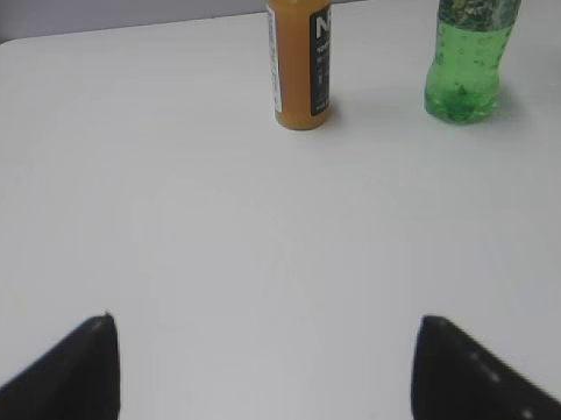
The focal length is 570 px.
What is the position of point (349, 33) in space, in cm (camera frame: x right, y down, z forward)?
(7.0, -18.0, 58.5)

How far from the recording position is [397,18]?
602mm

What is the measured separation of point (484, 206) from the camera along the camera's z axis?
419 millimetres

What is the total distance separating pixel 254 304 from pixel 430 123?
227 millimetres

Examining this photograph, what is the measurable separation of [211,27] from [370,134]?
0.759 ft

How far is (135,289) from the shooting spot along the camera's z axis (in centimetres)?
37.4

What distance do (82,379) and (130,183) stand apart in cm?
35.9

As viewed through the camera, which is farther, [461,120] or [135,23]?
[135,23]

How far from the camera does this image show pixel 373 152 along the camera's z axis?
0.461 m

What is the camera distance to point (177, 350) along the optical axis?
34.3 cm

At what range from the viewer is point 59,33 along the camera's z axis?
599mm

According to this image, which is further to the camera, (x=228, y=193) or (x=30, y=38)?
(x=30, y=38)

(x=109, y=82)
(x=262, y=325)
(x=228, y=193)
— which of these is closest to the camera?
(x=262, y=325)

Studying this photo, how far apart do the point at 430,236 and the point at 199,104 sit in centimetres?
23.6

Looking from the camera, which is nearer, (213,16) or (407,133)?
(407,133)

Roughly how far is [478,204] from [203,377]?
0.231m

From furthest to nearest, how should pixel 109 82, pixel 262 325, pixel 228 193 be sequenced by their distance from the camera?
pixel 109 82 > pixel 228 193 > pixel 262 325

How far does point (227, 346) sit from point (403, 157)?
0.211 meters

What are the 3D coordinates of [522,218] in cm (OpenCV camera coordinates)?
(16.8, 0.6, 41.0)

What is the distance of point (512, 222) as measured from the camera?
40.7 centimetres

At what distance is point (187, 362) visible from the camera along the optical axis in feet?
1.108

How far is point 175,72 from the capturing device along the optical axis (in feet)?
1.783

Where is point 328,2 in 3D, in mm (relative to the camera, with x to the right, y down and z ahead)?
(35, -150, 416)
